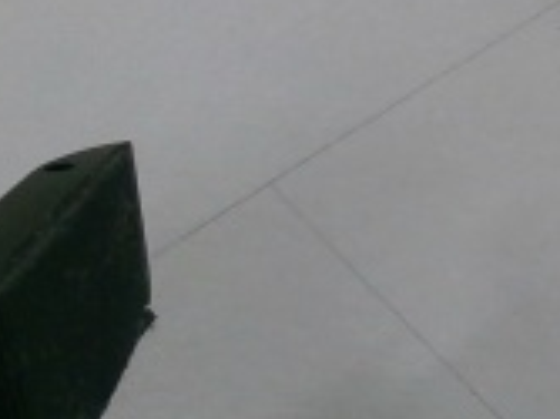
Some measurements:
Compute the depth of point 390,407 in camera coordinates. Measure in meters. Approx. 0.14 meters.
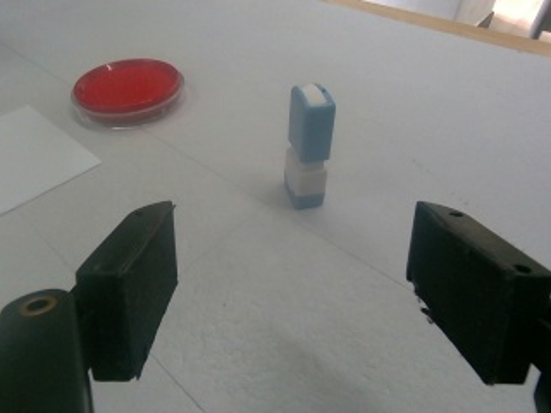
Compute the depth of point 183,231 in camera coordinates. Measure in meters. Approx. 0.19 meters.
